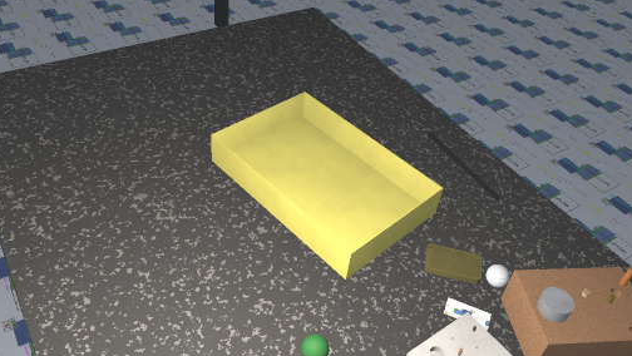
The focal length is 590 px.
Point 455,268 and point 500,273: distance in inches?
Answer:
3.1 inches.
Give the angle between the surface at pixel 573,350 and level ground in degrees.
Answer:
90°.
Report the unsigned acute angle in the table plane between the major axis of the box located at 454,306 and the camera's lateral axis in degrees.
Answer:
23°.
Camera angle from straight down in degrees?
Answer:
47°.
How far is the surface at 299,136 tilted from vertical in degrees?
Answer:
90°.
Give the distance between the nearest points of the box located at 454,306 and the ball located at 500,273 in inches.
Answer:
2.3 inches.
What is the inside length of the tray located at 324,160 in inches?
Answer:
15.2 inches.
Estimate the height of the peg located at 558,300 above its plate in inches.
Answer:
0.9 inches.
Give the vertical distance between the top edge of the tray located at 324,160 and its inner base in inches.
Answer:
2.6 inches.
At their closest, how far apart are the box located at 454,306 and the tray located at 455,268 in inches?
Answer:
2.0 inches.
